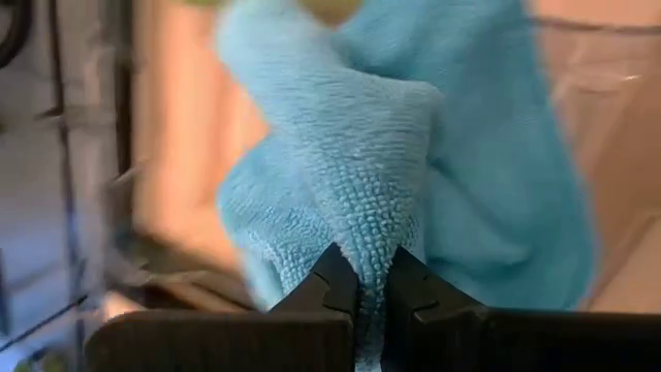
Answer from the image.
Q1. What distance separates the point at [153, 55] from the camera? A rough figure will do. Don't use digits.
A1. two hundred fifty-six millimetres

Q2. How much distance separates the camera from the blue towel at [485, 177]? A rough figure will do. Don't use digits.
A2. one hundred sixty-one millimetres

Q3. Along the viewing direction, how far away is the point at [176, 110]? A rough figure will do. Don't use digits.
A3. two hundred sixty-five millimetres

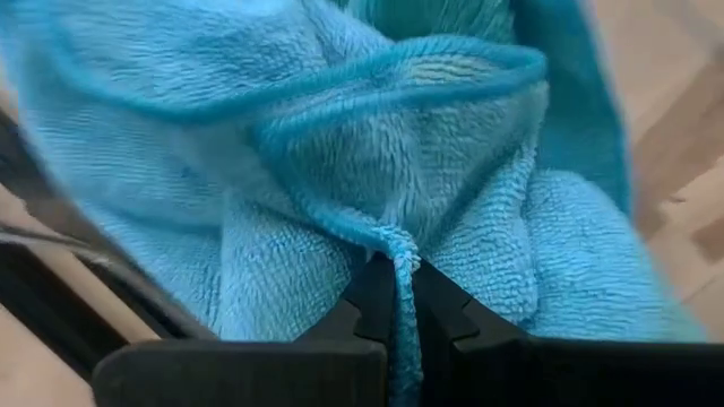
Q4. What distance separates the point at [344, 254] from the camera? A rough figure will do. Don't use digits.
A4. one hundred four millimetres

Q5. How much distance separates the camera from the blue towel at [339, 146]? A rough figure will do. Don't use digits.
A5. one hundred one millimetres

Q6. Along the viewing direction, how far away is the point at [20, 288]? A rough figure will do. Don't use digits.
A6. two hundred eight millimetres

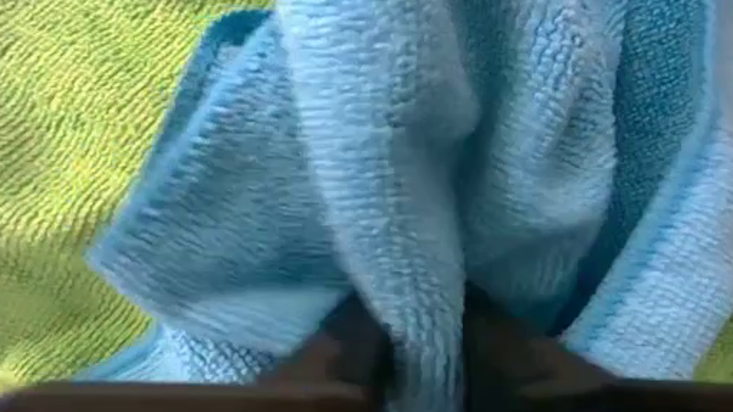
Q7. What distance separates the green towel at [55, 137] from the camera? A rough figure will do. Don't use digits.
A7. one hundred five millimetres

Q8. How much distance separates the camera from the point at [486, 282]? A rough figure will do. Don't use digits.
A8. ninety-seven millimetres

Q9. Along the viewing direction, how far away is the point at [6, 257]? A rough figure will do. Don't use digits.
A9. one hundred six millimetres

